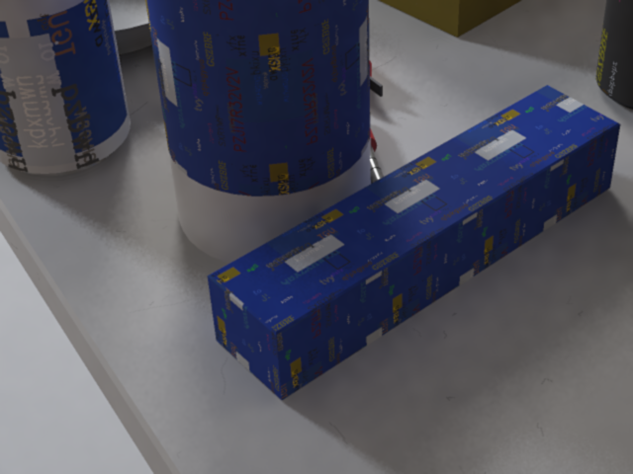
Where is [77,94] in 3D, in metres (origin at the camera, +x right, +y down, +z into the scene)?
(-0.108, -0.064, 0.521)

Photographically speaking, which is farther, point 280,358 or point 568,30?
point 568,30

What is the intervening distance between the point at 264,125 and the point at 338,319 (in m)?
0.08

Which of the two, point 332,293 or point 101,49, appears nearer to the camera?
point 332,293

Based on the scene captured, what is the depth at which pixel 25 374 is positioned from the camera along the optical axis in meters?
1.57

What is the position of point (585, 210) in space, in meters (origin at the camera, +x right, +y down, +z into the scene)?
(0.120, -0.012, 0.516)

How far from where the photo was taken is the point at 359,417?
0.43 meters

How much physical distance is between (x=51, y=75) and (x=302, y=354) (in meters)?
0.18

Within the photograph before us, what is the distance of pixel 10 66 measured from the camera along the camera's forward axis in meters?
0.51

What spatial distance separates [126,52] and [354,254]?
0.23m

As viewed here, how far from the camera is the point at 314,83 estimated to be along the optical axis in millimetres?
440

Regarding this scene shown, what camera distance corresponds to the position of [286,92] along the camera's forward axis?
0.44 metres

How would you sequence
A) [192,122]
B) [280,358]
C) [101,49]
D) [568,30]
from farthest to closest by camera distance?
[568,30] → [101,49] → [192,122] → [280,358]

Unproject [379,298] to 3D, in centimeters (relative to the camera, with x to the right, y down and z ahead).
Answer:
(2.4, 2.4, 44.7)

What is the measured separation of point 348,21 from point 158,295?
5.54 inches

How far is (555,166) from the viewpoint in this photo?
48.5cm

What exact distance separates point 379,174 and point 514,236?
72 mm

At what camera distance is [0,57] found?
50.3cm

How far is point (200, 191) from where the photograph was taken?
480 millimetres

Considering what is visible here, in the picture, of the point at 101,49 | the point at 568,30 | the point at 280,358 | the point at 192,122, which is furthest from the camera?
the point at 568,30

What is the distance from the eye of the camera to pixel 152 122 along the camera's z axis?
581 millimetres

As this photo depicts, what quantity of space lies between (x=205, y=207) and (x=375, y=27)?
20.6cm

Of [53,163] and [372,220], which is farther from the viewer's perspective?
[53,163]
